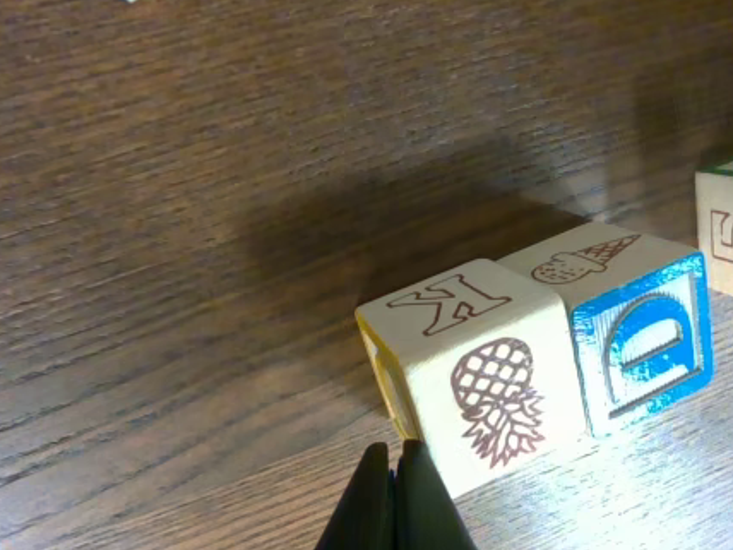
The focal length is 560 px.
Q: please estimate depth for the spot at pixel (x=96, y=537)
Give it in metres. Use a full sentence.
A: The spot at pixel (x=96, y=537) appears at a camera distance of 0.113 metres.
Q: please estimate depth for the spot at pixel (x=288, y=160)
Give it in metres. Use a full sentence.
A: The spot at pixel (x=288, y=160) appears at a camera distance of 0.104 metres.
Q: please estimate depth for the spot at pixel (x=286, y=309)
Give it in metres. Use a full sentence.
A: The spot at pixel (x=286, y=309) appears at a camera distance of 0.111 metres.
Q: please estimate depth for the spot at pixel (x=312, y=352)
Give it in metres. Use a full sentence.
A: The spot at pixel (x=312, y=352) appears at a camera distance of 0.115 metres.
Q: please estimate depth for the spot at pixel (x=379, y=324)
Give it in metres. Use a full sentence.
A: The spot at pixel (x=379, y=324) appears at a camera distance of 0.103 metres.
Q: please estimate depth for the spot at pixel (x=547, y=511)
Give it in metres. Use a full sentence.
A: The spot at pixel (x=547, y=511) appears at a camera distance of 0.146 metres.
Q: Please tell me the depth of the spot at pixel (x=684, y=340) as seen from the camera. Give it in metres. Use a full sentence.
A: The camera sees the spot at pixel (x=684, y=340) at a depth of 0.102 metres.
